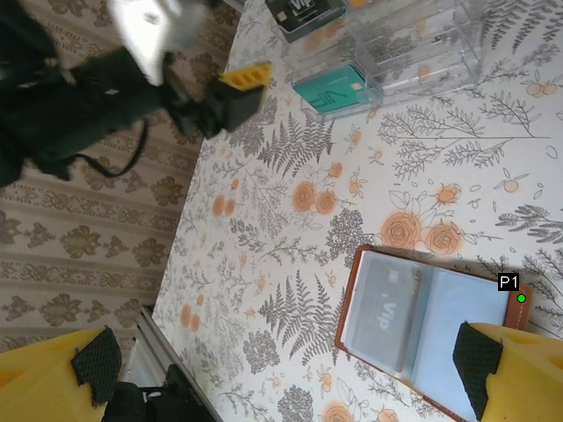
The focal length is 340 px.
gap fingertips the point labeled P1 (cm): 20.1
